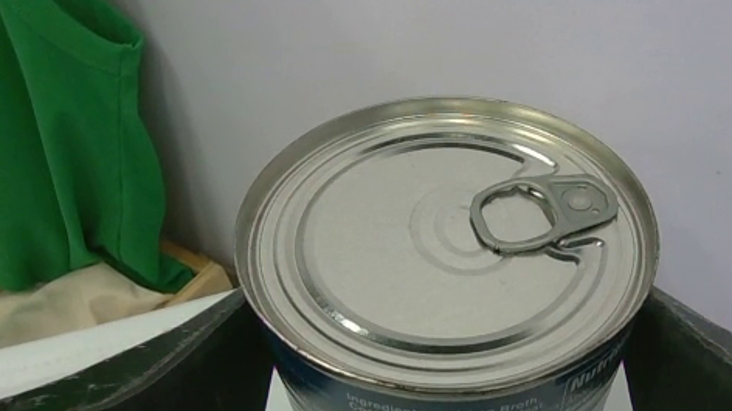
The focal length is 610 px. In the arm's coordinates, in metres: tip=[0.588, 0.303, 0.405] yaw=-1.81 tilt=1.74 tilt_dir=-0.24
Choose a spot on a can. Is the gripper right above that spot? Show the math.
Can: at (447, 258)
Where the gripper would land: (448, 298)
Error right in the picture ≈ 0.001 m
Error up in the picture ≈ -0.013 m, ignoring height (the point only appears above the landing spot because of the viewpoint)
Picture right, in the arm's axes = (cos(yaw), sin(yaw)) = (cos(-1.81), sin(-1.81)) = (-0.237, -0.972)
Picture up, in the arm's axes = (-sin(yaw), cos(yaw)) = (0.972, -0.237)
Move = error right · picture right + error up · picture up = 0.001 · (-0.237, -0.972) + (-0.013) · (0.972, -0.237) = (-0.013, 0.002) m
Target = tip + move = (0.588, 0.303) + (-0.013, 0.002) = (0.575, 0.305) m
Length of the move = √((-0.013)² + 0.002²) = 0.013 m
Lined up (within 0.02 m)? 0.013 < 0.02, so yes
